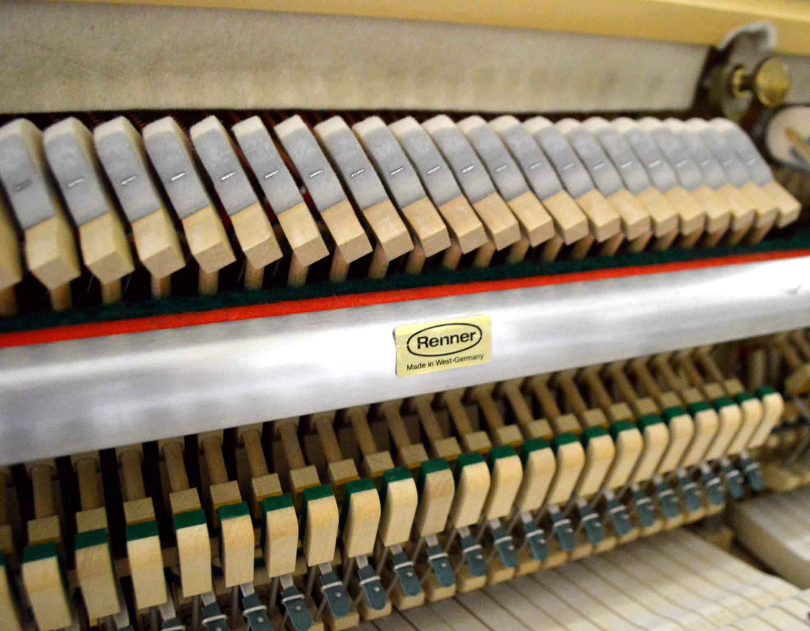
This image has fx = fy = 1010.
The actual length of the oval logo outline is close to one inch.
